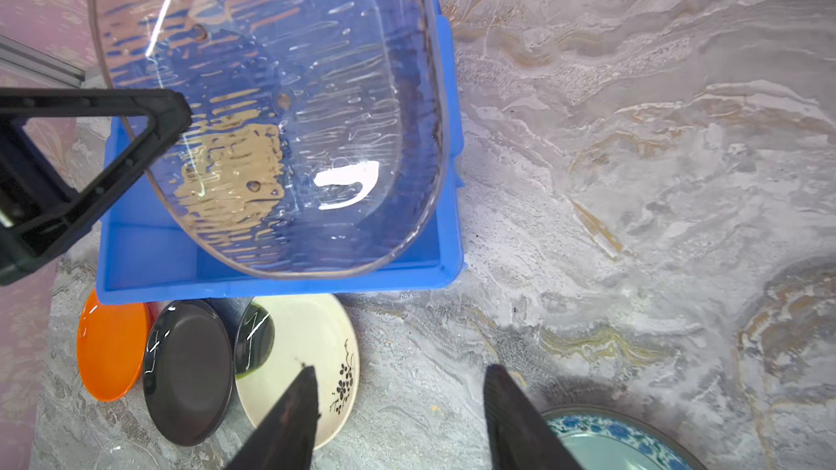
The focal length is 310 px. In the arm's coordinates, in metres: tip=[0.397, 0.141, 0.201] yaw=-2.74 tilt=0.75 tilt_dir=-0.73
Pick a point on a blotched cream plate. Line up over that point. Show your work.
Blotched cream plate: at (294, 331)
Where the gripper would land: (479, 315)
Gap right in the picture ≈ -0.192 m
Gap up in the picture ≈ -0.025 m
Picture right, in the arm's axes = (cos(yaw), sin(yaw)) = (cos(-2.74), sin(-2.74)) = (-0.920, -0.391)
Picture up, in the arm's axes = (-sin(yaw), cos(yaw)) = (0.391, -0.920)
Move = gap right · picture right + gap up · picture up = -0.192 · (-0.920, -0.391) + (-0.025) · (0.391, -0.920) = (0.167, 0.098) m
Goal = tip + move = (0.397, 0.141) + (0.167, 0.098) = (0.564, 0.239) m
Distance to move = √(0.167² + 0.098²) = 0.194 m
Lined up before the move (within 0.02 m)? 0.194 ≥ 0.02, so no
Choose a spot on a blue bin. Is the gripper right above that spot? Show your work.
Blue bin: at (155, 265)
Where the gripper would land: (479, 315)
Gap right in the picture ≈ -0.345 m
Gap up in the picture ≈ 0.036 m
Picture right, in the arm's axes = (cos(yaw), sin(yaw)) = (cos(-2.74), sin(-2.74)) = (-0.920, -0.391)
Picture up, in the arm's axes = (-sin(yaw), cos(yaw)) = (0.391, -0.920)
Move = gap right · picture right + gap up · picture up = -0.345 · (-0.920, -0.391) + 0.036 · (0.391, -0.920) = (0.331, 0.102) m
Goal = tip + move = (0.397, 0.141) + (0.331, 0.102) = (0.728, 0.243) m
Distance to move = √(0.331² + 0.102²) = 0.346 m
Lined up (within 0.02 m)? 0.346 ≥ 0.02, so no
